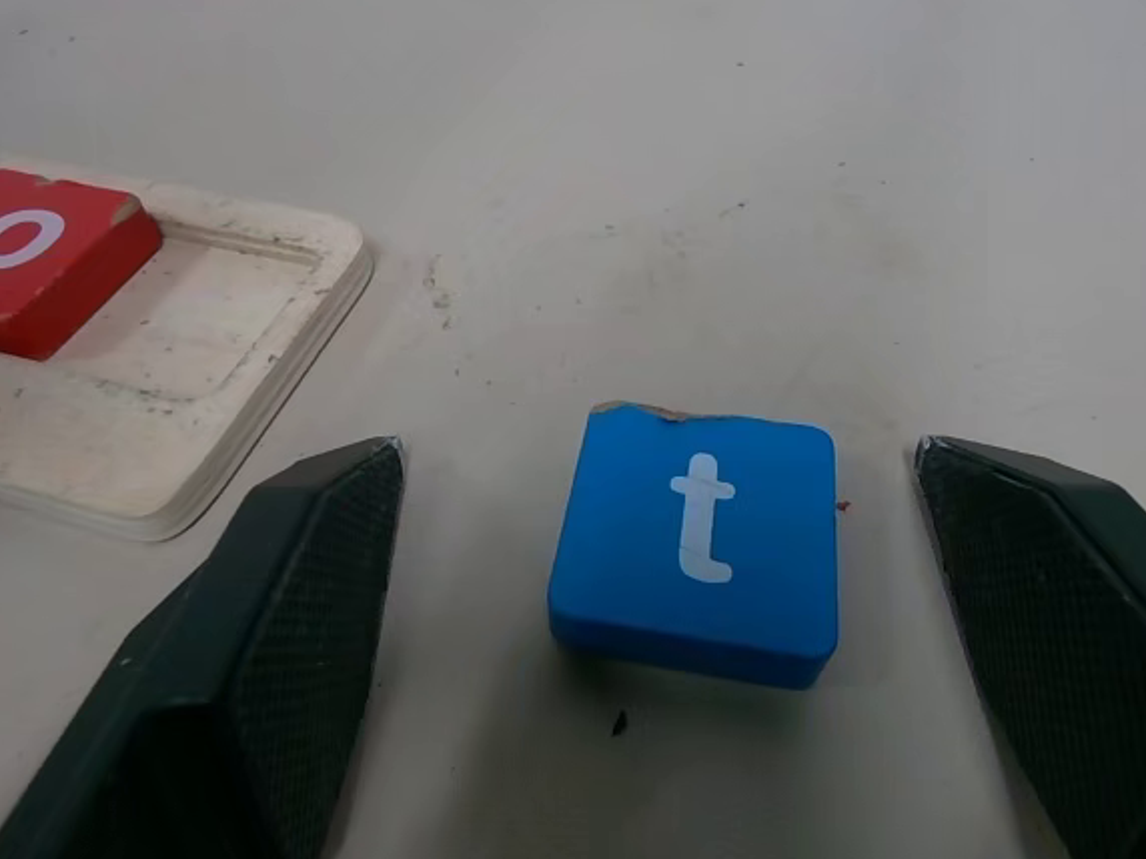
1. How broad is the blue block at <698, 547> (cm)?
3.0 centimeters
